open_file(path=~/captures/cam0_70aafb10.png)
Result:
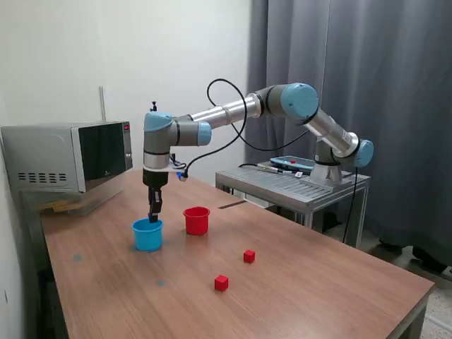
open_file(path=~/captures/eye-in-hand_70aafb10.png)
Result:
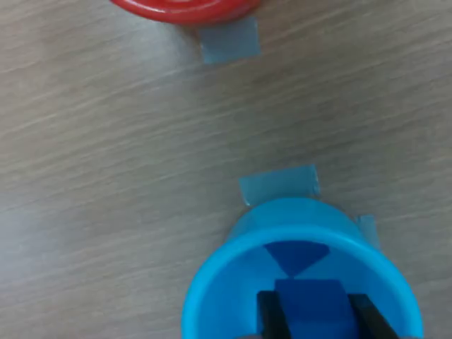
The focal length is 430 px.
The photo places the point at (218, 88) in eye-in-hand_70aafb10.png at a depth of 238 mm.
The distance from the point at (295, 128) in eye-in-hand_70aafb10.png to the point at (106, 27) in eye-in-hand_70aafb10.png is 117 mm.
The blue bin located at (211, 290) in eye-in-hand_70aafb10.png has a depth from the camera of 197 mm.
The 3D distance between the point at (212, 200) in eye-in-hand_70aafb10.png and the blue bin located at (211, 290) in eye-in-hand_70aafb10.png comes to 67 mm.
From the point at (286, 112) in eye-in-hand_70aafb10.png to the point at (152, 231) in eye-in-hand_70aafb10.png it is 108 mm.
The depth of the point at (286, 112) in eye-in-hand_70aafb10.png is 236 mm.
